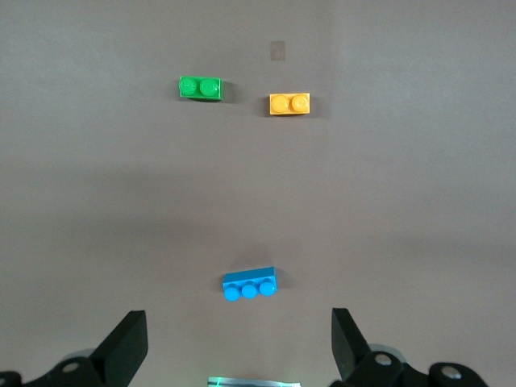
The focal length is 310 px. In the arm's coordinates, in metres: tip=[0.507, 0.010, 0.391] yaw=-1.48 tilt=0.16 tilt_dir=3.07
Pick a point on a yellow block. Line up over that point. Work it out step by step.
Yellow block: at (284, 104)
Going straight down, the gripper lands at: (260, 177)
Gap right in the picture: about 0.040 m
Gap up in the picture: about 0.121 m
Picture right, in the arm's axes = (cos(yaw), sin(yaw)) = (cos(-1.48), sin(-1.48)) = (0.091, -0.996)
Picture up, in the arm's axes = (-sin(yaw), cos(yaw)) = (0.996, 0.091)
Move = gap right * picture right + gap up * picture up = 0.040 * (0.091, -0.996) + 0.121 * (0.996, 0.091) = (0.124, -0.029) m
Target = tip + move = (0.507, 0.010) + (0.124, -0.029) = (0.631, -0.019) m
Distance to move = sqrt(0.124^2 + (-0.029)^2) = 0.127 m
Lined up to begin with (within 0.02 m)? 0.127 >= 0.02, so no
